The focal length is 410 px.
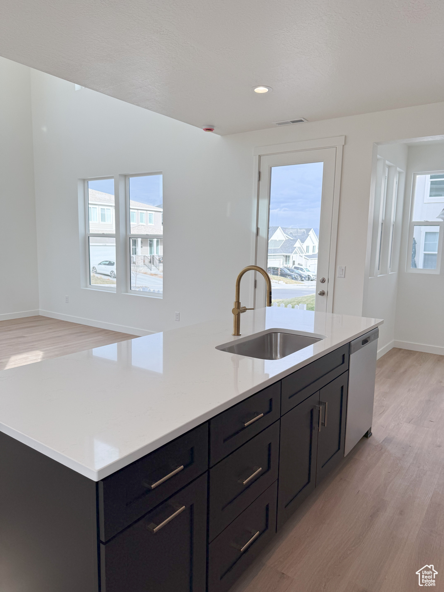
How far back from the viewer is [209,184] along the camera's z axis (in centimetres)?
485

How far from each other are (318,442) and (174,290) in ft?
11.6

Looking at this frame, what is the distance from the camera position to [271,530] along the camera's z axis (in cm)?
171

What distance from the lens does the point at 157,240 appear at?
5.52 meters

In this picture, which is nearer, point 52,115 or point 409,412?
point 409,412

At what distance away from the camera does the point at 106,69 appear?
2.94 metres

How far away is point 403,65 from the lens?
2.73 meters

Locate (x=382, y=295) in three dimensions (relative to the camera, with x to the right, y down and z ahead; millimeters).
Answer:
(1888, -11, 4789)

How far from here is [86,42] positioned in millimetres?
2533

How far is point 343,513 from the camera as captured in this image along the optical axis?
2092 millimetres

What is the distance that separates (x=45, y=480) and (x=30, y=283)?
6.41 meters

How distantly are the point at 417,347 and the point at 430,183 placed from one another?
2075 millimetres

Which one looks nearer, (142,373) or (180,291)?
(142,373)

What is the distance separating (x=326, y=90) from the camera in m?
3.21

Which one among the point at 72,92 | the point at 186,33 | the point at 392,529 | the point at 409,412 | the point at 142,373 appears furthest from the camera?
the point at 72,92

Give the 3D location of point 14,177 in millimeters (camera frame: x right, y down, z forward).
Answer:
(-3280, -1882, 6461)

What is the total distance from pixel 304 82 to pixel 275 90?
259 millimetres

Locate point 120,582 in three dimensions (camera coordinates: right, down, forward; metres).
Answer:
(-0.25, 0.71, 1.02)

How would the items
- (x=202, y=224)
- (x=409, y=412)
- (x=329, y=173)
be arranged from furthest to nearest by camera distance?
(x=202, y=224) > (x=329, y=173) > (x=409, y=412)

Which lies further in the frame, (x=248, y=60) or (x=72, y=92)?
(x=72, y=92)

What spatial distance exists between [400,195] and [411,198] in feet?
0.60

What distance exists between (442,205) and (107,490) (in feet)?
17.3

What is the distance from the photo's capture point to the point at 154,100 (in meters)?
3.53
